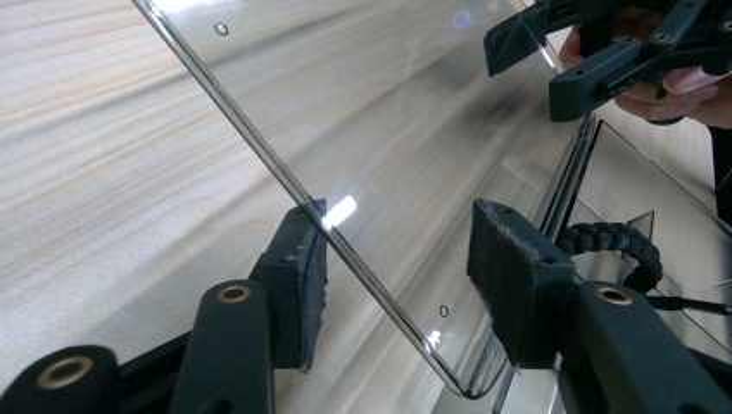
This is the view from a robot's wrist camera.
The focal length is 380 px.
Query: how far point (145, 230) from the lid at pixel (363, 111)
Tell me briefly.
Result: Around 4.7 inches.
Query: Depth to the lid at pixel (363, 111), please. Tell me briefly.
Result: Depth: 7.8 inches.
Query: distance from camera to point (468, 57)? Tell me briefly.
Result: Estimated at 10.7 inches.
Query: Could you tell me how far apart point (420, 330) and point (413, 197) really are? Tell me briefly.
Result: ~2.5 inches
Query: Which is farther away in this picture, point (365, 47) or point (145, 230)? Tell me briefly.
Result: Point (365, 47).
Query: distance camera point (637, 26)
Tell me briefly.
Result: 8.1 inches or so.
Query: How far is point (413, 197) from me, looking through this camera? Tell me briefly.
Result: 7.1 inches, roughly.
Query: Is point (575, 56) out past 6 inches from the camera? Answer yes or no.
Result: Yes.
